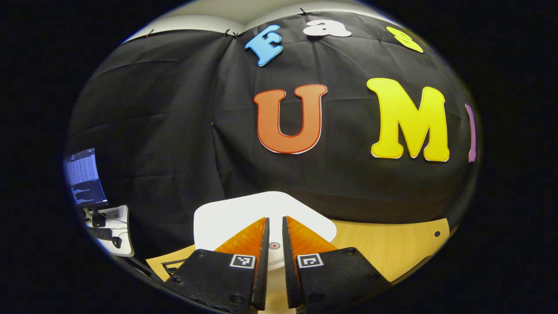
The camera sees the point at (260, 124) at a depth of 0.550 m.
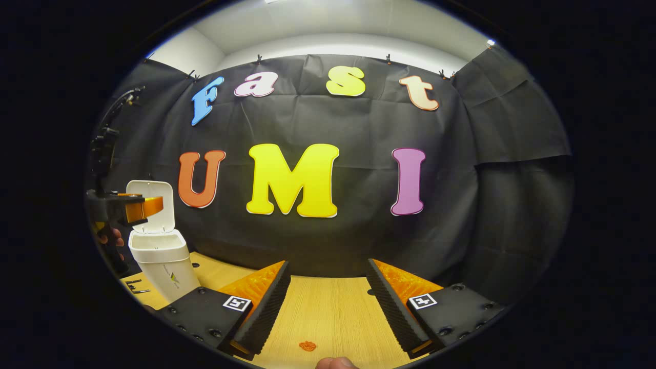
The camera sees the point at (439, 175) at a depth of 0.619 m.
